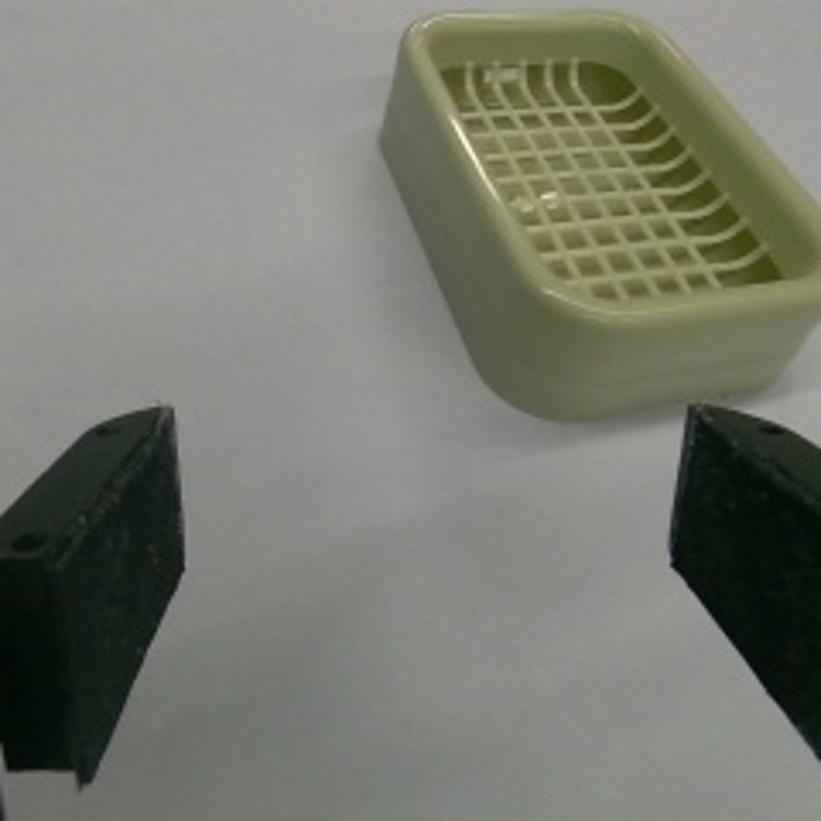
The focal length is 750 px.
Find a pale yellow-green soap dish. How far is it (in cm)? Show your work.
Pixel: (641, 258)
Endpoints: (434, 271), (751, 134)
Apparent size = sqrt((751 - 434)**2 + (271 - 134)**2) = 345 px
Actual size ~ 9.0 cm
Depth = focal length * actual size / apparent size = 750 * 9.0 / 345 = 19.6 cm
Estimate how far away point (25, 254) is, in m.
0.188
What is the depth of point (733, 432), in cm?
9.0
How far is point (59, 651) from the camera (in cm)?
6.7
